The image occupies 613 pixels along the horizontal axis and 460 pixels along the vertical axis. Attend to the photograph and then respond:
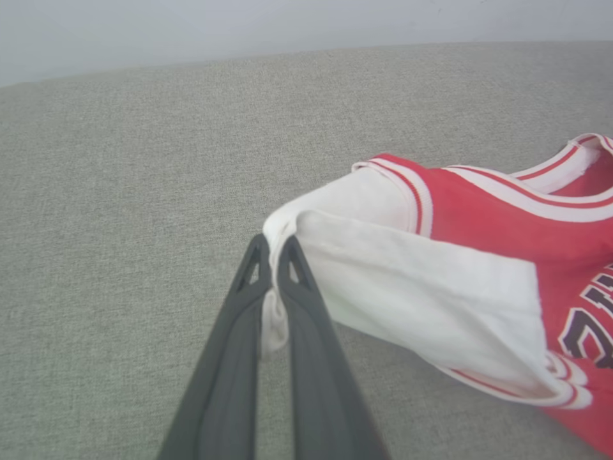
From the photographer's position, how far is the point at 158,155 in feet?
0.763

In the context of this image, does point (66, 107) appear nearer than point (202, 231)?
No

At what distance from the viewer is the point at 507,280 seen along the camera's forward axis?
0.108 meters

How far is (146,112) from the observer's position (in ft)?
0.854

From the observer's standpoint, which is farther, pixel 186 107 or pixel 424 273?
pixel 186 107

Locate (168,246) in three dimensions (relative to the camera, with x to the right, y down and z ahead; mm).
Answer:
(-88, 10, 194)

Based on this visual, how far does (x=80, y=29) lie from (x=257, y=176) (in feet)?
1.285

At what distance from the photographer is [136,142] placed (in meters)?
0.240

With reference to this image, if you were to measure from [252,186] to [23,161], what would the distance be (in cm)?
18.6

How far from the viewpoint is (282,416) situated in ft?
0.513

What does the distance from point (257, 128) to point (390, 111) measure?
116mm

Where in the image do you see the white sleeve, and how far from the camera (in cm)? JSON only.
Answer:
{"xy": [389, 282], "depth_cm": 10.7}

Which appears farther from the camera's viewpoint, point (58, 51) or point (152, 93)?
point (58, 51)

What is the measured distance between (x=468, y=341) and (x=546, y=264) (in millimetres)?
103

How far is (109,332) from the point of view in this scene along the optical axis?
167 mm

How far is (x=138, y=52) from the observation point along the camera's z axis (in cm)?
43.0

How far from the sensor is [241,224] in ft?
0.672

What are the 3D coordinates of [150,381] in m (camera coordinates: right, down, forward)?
(-0.081, 0.079, 0.158)
